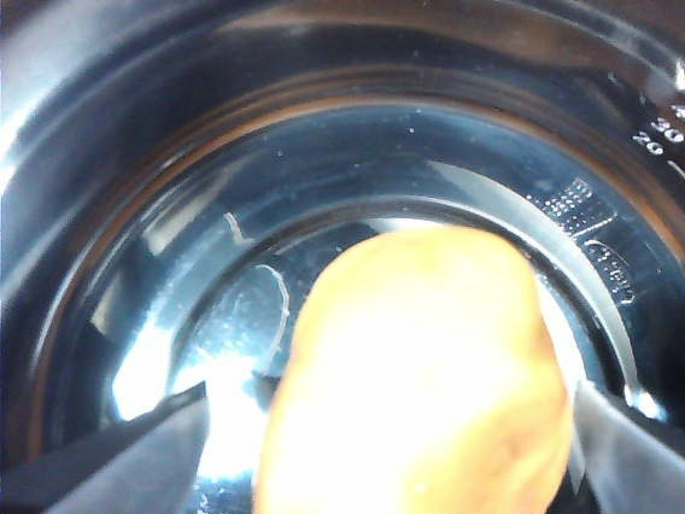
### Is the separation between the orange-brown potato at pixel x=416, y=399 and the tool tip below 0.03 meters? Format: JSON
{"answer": false}

